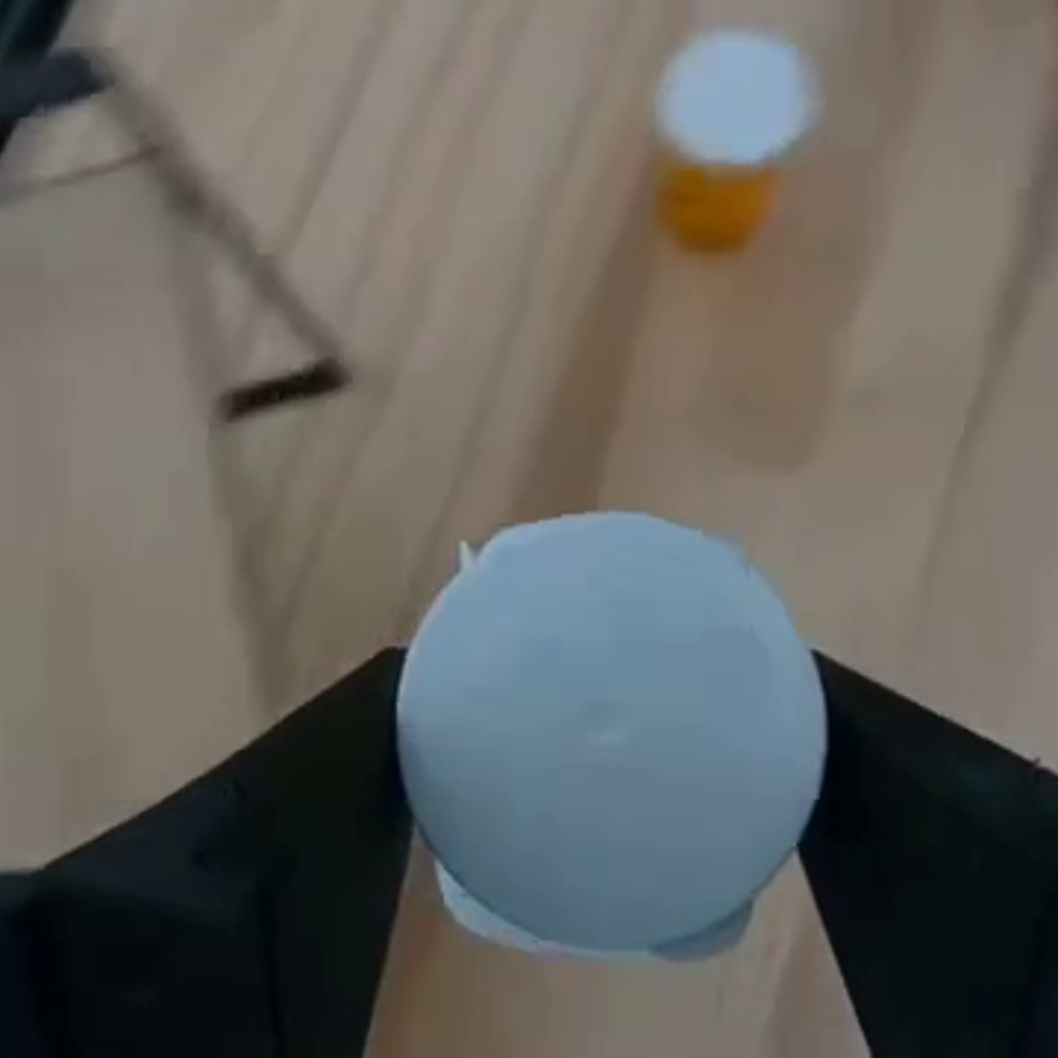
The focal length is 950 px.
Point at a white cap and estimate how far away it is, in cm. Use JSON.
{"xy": [739, 77], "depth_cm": 28.6}
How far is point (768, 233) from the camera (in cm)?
34.6
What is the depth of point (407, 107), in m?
0.368
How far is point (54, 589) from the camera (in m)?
0.194
